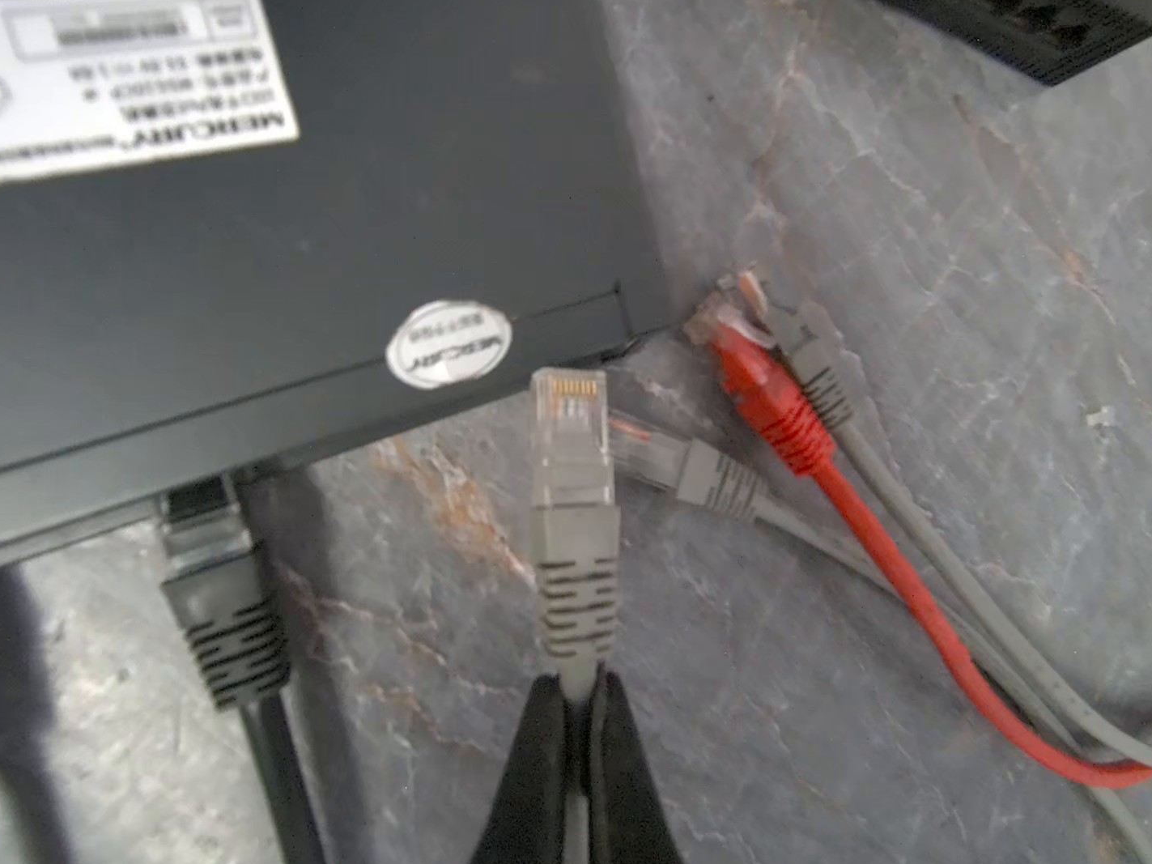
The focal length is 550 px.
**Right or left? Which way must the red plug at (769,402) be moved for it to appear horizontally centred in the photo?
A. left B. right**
A

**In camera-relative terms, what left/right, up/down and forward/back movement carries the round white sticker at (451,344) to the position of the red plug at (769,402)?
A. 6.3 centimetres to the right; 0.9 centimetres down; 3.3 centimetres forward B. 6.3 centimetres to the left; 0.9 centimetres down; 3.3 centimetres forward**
A

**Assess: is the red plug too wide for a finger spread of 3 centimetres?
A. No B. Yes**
A

